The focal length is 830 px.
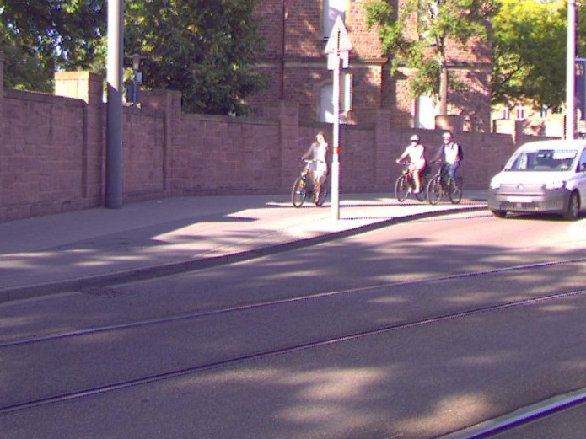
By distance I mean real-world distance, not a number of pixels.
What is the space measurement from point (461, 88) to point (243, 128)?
25.9 m

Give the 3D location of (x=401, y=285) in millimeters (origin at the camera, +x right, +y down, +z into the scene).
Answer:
(1147, 687, 9703)

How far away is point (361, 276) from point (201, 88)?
50.8ft

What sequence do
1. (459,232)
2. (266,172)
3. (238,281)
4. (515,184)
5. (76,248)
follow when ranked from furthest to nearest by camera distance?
(266,172)
(515,184)
(459,232)
(76,248)
(238,281)

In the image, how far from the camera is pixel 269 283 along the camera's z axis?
940cm

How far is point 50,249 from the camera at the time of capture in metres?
10.2

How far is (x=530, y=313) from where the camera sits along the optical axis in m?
8.44

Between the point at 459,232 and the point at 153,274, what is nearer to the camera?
the point at 153,274

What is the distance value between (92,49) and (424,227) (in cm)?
2083

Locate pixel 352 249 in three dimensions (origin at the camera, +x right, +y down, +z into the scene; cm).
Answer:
(80, 41, 1256)

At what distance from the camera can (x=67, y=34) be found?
32534 millimetres

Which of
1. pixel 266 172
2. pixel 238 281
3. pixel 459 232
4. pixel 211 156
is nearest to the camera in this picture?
pixel 238 281

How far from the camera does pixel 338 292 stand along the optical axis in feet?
29.8

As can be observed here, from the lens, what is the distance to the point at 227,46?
26.0m

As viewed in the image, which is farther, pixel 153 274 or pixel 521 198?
pixel 521 198

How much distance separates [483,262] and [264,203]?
7.34 meters

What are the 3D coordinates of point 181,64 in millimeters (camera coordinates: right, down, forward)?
(-3551, -4788, 26382)

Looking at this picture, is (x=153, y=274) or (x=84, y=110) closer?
(x=153, y=274)

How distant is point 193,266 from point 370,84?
117ft

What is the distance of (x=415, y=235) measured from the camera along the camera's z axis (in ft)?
48.2

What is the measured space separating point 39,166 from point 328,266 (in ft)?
20.7

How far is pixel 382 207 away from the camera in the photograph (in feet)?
64.5

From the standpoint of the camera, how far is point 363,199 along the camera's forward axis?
21.7 meters
